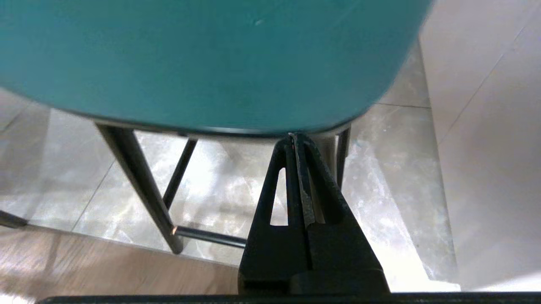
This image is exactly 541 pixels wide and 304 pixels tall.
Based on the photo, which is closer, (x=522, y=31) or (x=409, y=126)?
(x=522, y=31)

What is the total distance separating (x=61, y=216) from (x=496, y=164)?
1071 mm

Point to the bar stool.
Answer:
[203, 63]

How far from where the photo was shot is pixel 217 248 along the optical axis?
70.9cm

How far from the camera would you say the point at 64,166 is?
0.907m

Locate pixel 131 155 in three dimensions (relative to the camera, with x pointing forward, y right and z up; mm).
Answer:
(413, -212, -2)

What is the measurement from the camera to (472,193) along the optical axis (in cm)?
51.7

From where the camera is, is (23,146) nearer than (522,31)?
No

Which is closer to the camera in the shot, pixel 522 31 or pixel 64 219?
pixel 522 31

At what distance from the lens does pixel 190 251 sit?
71.3 centimetres

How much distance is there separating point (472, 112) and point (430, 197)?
0.273 meters

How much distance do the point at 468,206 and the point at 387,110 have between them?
466 mm

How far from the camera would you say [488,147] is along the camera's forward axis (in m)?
0.486

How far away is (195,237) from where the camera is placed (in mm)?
600

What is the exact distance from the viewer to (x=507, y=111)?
1.456 feet

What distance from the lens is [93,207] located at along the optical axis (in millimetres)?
810

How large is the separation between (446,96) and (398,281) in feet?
1.541

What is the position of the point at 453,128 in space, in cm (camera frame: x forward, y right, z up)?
(63.1, 42.4, 6.0)
